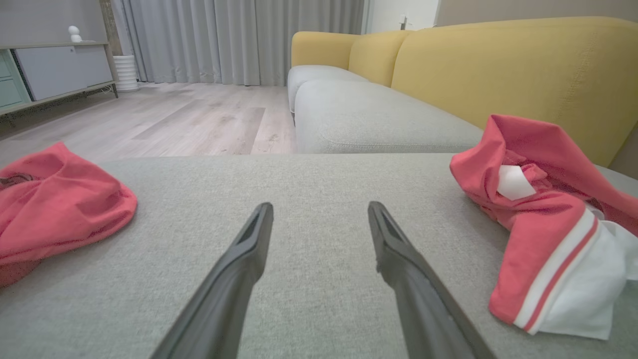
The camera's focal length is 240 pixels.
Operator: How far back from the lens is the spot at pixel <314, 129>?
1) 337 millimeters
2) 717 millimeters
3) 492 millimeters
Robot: 2
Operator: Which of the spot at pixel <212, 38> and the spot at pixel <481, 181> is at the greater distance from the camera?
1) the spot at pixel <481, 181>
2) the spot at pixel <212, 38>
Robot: 2
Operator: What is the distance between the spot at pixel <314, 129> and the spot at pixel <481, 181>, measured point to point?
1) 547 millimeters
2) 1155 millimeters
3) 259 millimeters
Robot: 1
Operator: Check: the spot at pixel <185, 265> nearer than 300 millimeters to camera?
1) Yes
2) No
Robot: 1
